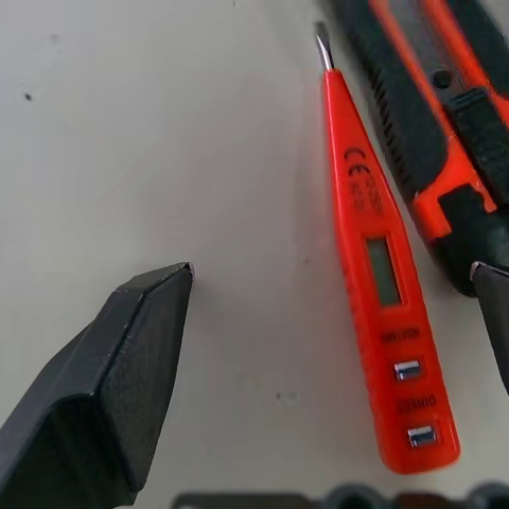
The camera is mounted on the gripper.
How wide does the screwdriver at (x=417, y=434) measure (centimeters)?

1.7 cm

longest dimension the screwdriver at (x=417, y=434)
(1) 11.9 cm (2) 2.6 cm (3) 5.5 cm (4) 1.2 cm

1

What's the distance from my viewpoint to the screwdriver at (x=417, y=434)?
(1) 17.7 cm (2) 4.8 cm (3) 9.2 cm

3

